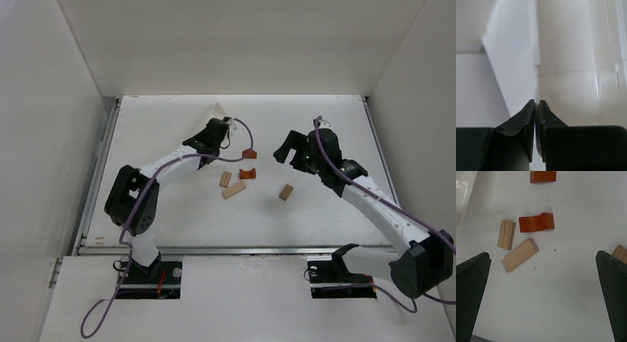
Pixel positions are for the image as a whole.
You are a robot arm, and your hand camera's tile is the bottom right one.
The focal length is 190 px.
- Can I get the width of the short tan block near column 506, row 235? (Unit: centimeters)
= 3.1
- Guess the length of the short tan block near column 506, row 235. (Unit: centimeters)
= 6.1
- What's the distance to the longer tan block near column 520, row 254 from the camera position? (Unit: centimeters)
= 37.6
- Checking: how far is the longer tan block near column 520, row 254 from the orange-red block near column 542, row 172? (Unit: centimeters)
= 16.5
